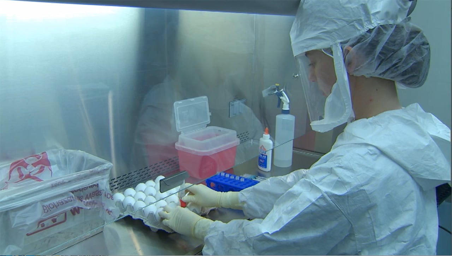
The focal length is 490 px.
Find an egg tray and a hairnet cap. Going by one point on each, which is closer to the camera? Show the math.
Egg tray: pixel (153, 216), depth ≈ 131.9 cm
Hairnet cap: pixel (390, 54), depth ≈ 117.0 cm
Comparison: 117.0 < 131.9
Answer: hairnet cap
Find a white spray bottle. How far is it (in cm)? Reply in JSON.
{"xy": [284, 132], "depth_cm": 180.4}
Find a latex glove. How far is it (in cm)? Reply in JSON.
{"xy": [212, 197], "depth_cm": 141.4}
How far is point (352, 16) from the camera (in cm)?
116.4
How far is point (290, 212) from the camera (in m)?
1.12
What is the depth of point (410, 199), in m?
1.12
